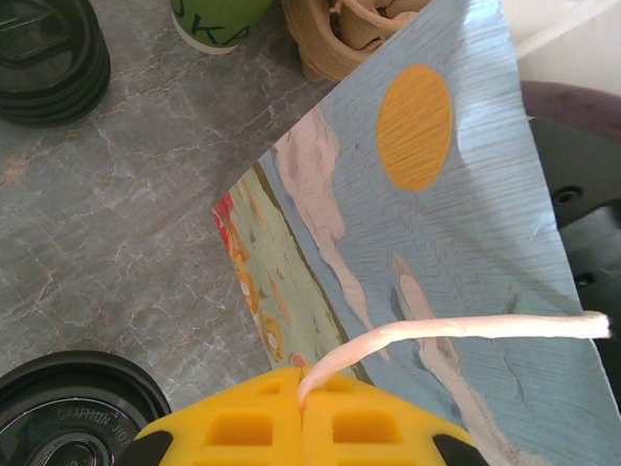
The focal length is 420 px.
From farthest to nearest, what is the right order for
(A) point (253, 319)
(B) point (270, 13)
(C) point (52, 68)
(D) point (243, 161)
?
(B) point (270, 13) > (D) point (243, 161) > (A) point (253, 319) > (C) point (52, 68)

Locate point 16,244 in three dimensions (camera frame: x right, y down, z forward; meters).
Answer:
(-0.191, 0.008, 0.261)

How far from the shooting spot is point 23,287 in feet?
0.850

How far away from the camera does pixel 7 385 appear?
159mm

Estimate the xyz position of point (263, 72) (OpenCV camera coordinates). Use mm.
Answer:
(-41, -139, 358)

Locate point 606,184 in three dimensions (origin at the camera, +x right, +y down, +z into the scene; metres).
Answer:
(0.062, -0.010, 0.088)

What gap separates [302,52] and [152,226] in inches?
7.13

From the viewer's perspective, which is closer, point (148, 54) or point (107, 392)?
point (107, 392)

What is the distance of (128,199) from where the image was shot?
0.295m

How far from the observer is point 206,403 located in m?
0.073

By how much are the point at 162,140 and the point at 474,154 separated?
0.897 ft

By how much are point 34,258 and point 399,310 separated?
24.8 cm

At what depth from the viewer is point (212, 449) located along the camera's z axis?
0.059 meters

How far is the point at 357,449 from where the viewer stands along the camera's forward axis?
60mm

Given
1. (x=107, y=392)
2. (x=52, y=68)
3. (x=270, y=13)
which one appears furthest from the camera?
(x=270, y=13)

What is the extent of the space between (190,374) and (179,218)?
115 mm

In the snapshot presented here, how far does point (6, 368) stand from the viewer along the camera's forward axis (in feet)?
0.816

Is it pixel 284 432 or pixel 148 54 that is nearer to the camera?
pixel 284 432

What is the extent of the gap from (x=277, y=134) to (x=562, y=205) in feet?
0.942

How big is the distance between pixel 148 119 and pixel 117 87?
0.104 ft

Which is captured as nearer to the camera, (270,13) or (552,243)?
(552,243)

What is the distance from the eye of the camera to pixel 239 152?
338 mm

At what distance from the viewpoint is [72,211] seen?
278 mm
